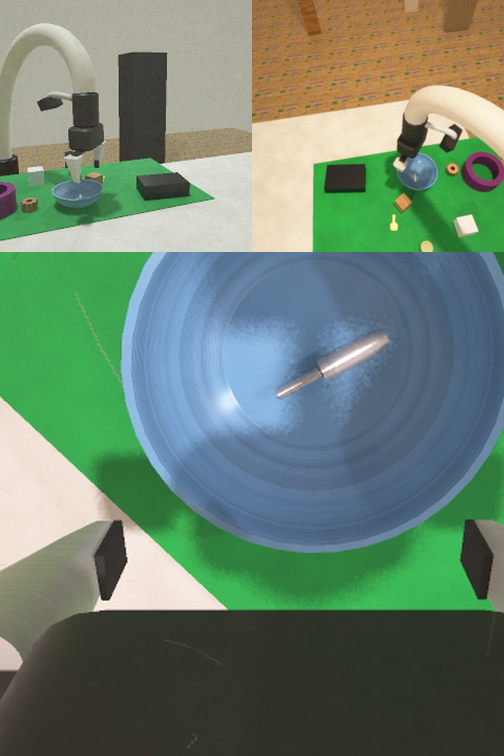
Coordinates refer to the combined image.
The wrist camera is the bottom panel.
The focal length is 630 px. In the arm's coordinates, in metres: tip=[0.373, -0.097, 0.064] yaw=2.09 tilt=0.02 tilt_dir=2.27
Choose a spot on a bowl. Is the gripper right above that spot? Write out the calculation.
Bowl: at (340, 428)
Spot straight below the gripper: (290, 445)
Offset right in the picture ≈ 0.020 m
Offset up in the picture ≈ 0.006 m
Picture right, in the arm's axes = (cos(yaw), sin(yaw)) = (cos(2.09), sin(2.09)) = (-0.496, 0.868)
Picture up, in the arm's axes = (-sin(yaw), cos(yaw)) = (-0.868, -0.496)
Move = offset right · picture right + offset up · picture up = 0.020 · (-0.496, 0.868) + 0.006 · (-0.868, -0.496) = (-0.015, 0.014) m
Target = tip + move = (0.373, -0.097) + (-0.015, 0.014) = (0.358, -0.083) m
Distance to move = √((-0.015)² + 0.014²) = 0.021 m
Lined up (within 0.02 m)? 0.021 ≥ 0.02, so no
